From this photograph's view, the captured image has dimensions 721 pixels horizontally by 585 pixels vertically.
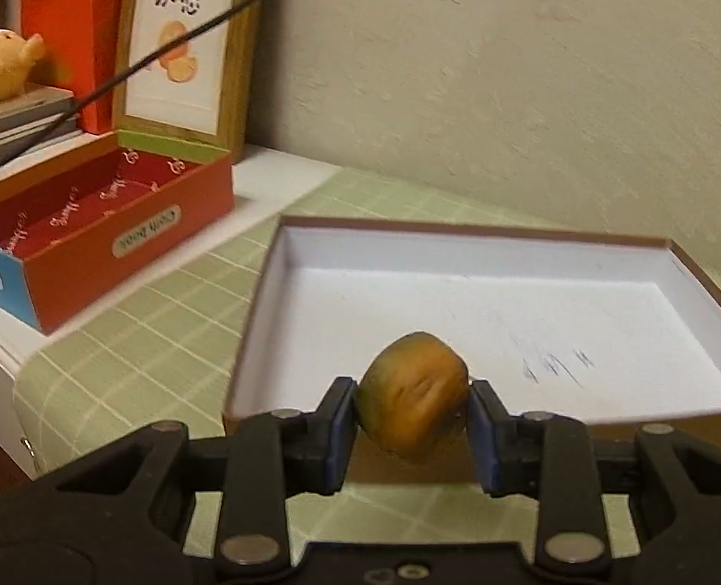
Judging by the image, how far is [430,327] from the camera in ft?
1.207

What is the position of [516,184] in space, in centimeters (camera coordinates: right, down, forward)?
(16.1, -11.1, 54.6)

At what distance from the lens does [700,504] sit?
63mm

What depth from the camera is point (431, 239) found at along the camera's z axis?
1.347 ft

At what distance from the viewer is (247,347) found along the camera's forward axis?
0.943ft

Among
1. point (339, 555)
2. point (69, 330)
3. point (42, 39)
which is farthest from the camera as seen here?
point (42, 39)

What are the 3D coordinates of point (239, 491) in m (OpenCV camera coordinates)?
(-0.018, 0.030, 0.078)

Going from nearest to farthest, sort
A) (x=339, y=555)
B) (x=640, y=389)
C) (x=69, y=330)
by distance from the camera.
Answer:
(x=339, y=555) < (x=640, y=389) < (x=69, y=330)

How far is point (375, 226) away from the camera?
1.334 ft

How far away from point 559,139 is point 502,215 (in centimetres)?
9.7

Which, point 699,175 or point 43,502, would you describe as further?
point 699,175

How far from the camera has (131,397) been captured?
0.974 feet

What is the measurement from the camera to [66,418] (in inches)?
11.20

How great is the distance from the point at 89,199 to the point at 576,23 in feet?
1.682

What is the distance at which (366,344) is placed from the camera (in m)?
0.352

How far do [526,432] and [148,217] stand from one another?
0.367 metres

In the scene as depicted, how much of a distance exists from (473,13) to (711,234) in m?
0.325

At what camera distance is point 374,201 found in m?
0.523

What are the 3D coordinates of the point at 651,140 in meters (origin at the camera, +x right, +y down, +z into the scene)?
(0.274, -0.143, 0.454)

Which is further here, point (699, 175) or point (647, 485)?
point (699, 175)

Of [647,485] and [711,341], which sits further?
[711,341]

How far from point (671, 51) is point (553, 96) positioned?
0.126 m

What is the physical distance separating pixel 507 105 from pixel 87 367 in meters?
0.442
